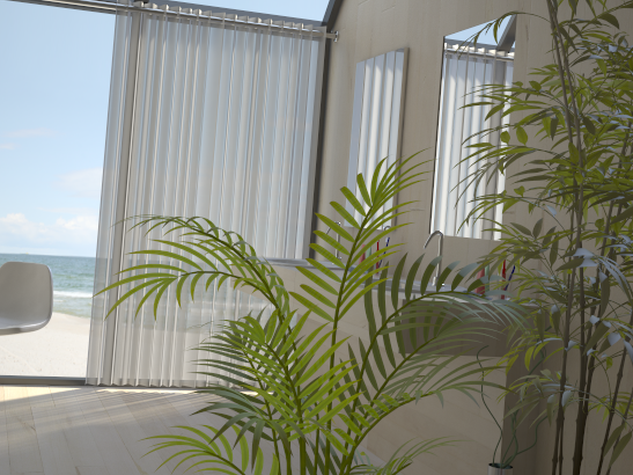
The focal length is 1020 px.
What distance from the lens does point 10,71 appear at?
15.2m

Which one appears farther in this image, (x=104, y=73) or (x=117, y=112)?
(x=104, y=73)

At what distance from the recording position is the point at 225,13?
5601 millimetres

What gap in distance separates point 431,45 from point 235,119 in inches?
58.9

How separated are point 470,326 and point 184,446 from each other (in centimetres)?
157

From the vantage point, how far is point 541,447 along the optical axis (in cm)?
349

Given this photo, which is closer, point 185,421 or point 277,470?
point 277,470

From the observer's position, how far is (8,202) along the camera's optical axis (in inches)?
601

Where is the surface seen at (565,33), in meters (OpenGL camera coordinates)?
(0.53, 0.44, -2.19)

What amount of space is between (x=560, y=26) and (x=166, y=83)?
3.63 meters

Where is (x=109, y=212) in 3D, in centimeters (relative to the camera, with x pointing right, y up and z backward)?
(-111, 13, -547)

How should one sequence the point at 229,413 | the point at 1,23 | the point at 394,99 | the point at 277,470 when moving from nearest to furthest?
the point at 277,470, the point at 394,99, the point at 229,413, the point at 1,23

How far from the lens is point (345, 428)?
490 cm

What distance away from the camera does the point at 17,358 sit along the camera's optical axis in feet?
50.5

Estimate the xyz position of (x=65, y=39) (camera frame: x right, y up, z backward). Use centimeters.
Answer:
(-380, 299, -1537)

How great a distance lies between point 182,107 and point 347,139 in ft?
3.02

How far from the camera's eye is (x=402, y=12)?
4919mm

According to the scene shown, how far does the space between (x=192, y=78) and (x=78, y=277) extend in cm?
1050

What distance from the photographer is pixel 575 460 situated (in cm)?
233

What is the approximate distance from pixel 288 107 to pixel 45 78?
34.2 ft

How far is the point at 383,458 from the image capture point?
4435 millimetres

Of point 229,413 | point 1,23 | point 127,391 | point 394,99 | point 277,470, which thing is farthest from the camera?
point 1,23

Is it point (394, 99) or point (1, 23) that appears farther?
point (1, 23)
